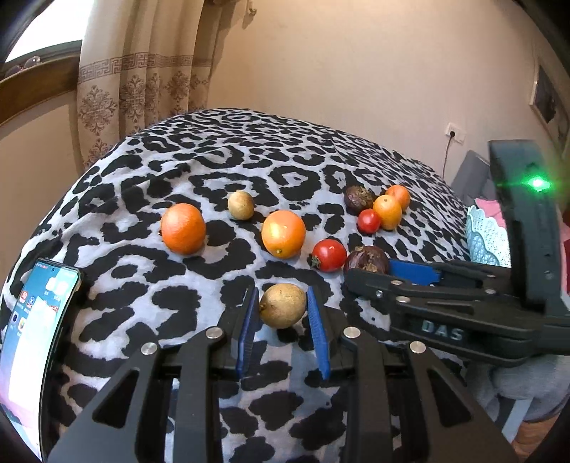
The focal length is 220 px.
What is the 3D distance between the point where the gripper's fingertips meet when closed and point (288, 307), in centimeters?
1.6

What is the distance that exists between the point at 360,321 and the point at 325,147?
1.124 ft

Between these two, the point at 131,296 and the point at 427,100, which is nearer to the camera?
the point at 131,296

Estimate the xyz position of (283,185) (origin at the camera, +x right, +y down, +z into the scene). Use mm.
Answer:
(1, -61, 266)

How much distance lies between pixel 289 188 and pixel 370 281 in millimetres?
160

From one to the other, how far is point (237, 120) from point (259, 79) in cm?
81.8

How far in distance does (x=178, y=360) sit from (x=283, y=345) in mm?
79

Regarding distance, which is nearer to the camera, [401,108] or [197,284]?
[197,284]

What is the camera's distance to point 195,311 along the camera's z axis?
0.13 meters

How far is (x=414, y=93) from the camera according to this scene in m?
0.90

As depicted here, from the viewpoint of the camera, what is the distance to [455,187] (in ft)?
3.79

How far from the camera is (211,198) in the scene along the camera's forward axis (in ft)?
0.72

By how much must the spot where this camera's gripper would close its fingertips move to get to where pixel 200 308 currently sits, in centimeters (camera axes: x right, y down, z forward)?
(-5.4, 1.4, 0.2)

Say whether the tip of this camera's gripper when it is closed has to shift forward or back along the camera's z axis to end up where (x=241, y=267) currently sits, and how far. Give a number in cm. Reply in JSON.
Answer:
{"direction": "forward", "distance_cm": 3.7}

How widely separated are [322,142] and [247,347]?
42.5 cm

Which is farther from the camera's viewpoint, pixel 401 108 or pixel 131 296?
pixel 401 108

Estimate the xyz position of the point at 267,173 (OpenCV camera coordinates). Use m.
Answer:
(-0.019, -0.079, 0.276)

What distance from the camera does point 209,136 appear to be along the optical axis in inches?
12.34

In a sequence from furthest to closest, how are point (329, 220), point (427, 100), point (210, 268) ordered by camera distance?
point (427, 100) → point (329, 220) → point (210, 268)

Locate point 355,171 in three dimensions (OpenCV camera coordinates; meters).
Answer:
(0.122, -0.106, 0.340)

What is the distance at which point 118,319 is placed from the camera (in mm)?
106

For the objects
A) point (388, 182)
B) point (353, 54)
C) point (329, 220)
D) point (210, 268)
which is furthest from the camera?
point (353, 54)

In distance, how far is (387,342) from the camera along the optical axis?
14.1cm

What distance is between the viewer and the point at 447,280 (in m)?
0.14

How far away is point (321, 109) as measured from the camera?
3.473ft

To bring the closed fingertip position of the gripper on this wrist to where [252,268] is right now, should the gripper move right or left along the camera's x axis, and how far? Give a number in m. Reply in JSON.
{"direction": "left", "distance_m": 0.023}

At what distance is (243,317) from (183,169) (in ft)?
0.67
